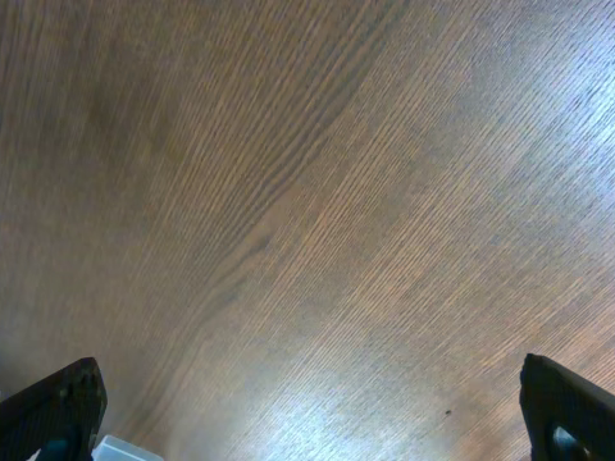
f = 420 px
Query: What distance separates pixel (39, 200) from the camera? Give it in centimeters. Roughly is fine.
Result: Approximately 28cm.
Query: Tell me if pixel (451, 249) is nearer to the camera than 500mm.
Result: Yes.
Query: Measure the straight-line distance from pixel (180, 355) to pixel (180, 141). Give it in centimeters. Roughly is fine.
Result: They're about 18cm apart.
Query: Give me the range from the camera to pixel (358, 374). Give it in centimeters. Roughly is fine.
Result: Pixel (358, 374) sits about 32cm away.
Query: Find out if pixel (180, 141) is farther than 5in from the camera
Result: Yes.
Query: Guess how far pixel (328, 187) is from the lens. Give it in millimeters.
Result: That's 257mm.
